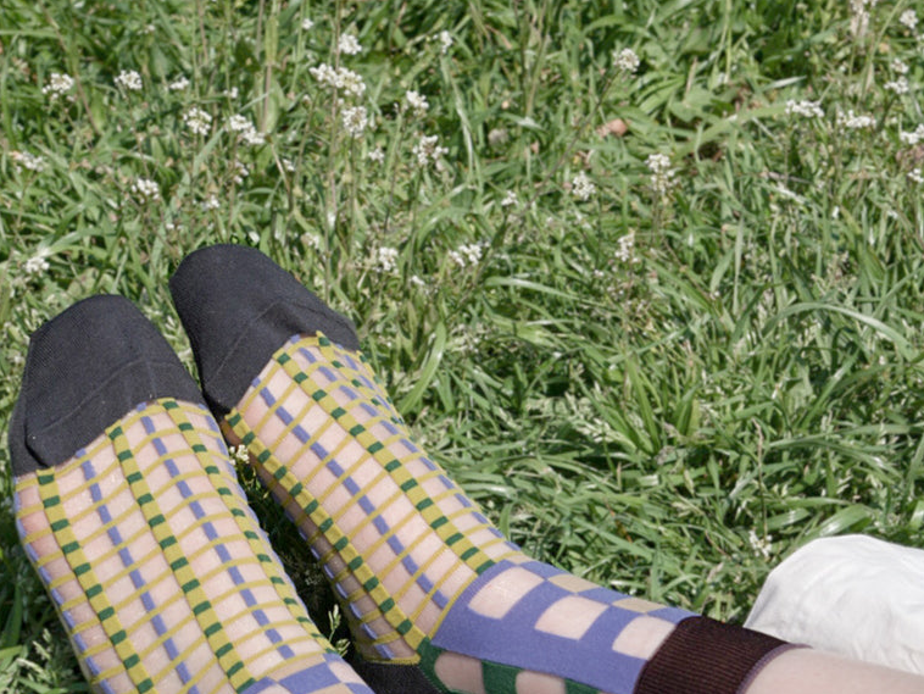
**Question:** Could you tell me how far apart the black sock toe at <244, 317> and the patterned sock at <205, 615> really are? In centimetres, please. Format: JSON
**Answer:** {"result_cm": 17.4}

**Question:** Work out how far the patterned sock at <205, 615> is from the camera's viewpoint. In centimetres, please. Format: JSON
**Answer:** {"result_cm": 89.4}

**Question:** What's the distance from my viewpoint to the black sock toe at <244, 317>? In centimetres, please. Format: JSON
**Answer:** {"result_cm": 99.1}

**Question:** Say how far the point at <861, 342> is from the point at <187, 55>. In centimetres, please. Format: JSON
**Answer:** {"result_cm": 41.0}

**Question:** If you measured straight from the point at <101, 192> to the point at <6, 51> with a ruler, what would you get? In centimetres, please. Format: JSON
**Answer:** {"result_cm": 12.4}

